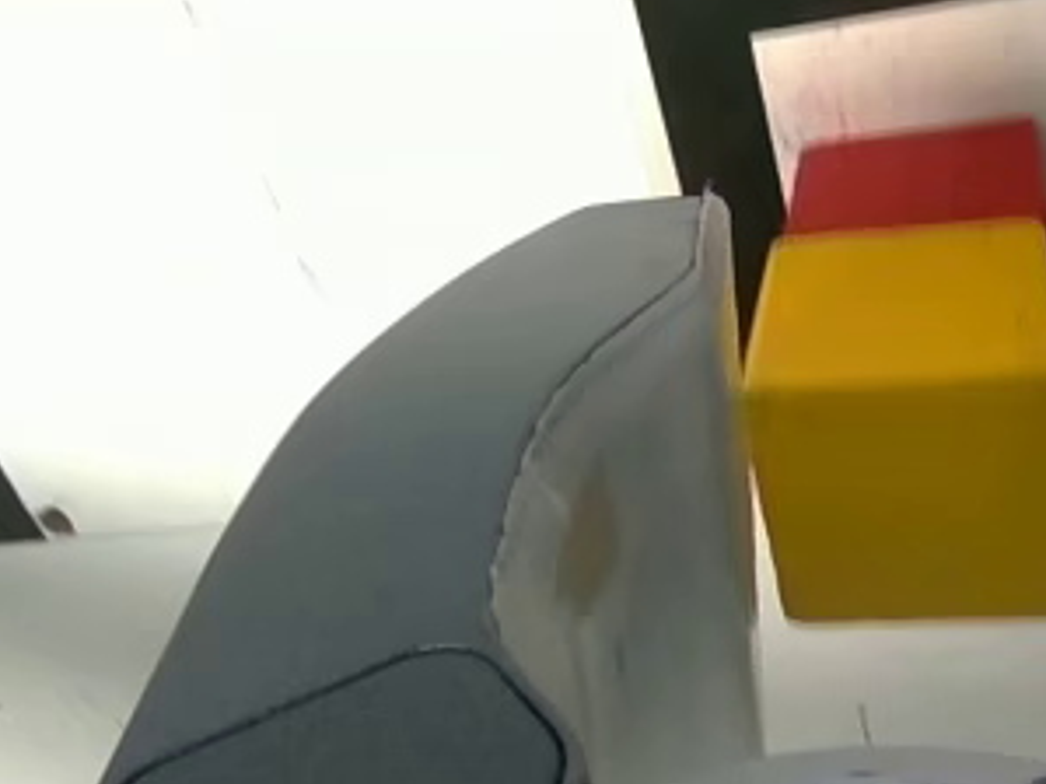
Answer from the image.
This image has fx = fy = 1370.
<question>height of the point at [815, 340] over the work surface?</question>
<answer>2.5 inches</answer>
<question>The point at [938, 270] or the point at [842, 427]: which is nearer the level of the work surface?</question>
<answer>The point at [938, 270]</answer>
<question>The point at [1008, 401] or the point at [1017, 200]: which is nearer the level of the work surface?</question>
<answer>The point at [1017, 200]</answer>
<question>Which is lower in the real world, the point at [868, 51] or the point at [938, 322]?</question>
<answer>The point at [868, 51]</answer>
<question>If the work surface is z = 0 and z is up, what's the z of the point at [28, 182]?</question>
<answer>0.0 inches</answer>
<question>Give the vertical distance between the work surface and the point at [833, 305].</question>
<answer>2.2 inches</answer>
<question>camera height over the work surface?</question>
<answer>8.7 inches</answer>
